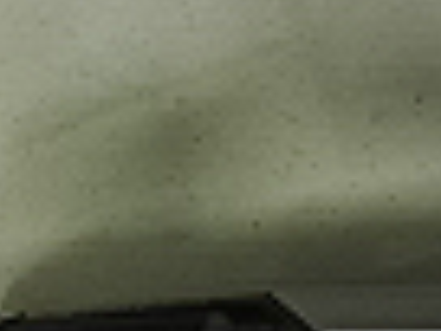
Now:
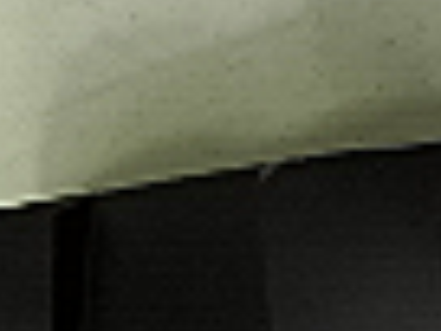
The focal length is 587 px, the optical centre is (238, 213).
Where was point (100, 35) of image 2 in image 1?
[50, 96]
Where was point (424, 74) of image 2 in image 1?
[424, 155]
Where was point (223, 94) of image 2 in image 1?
[188, 170]
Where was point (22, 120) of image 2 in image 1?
out of view
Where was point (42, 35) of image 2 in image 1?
out of view
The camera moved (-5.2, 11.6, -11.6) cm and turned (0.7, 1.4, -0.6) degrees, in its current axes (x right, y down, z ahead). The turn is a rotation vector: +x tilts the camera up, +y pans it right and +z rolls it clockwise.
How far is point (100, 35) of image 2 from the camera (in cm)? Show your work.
Same point in image 1: (50, 96)
Lens distortion: small
Corrected for the turn = (50, 96) rotated by (-0.7, -1.4, 0.6) degrees = (36, 100)
Shift in y = 100 - 35 = 65 px
Pixels from centre = 100 - 213 = -113 px
Depth = (focal length * move down - pixels from centre * move ahead) / shift = (587 * 11.6 - (-113) * (-11.6)) / 65 = (6809.2 - 1310.8) / 65 = 5498.4 / 65 = 84.6 cm
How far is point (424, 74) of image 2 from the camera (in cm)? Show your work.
Same point in image 1: (424, 155)
Lens distortion: small
Corrected for the turn = (424, 155) rotated by (-0.7, -1.4, 0.6) degrees = (409, 164)
Shift in y = 164 - 74 = 90 px
Pixels from centre = 164 - 213 = -49 px
Depth = (focal length * move down - pixels from centre * move ahead) / shift = (587 * 11.6 - (-49) * (-11.6)) / 90 = (6809.2 - 568.4) / 90 = 6240.8 / 90 = 69.3 cm
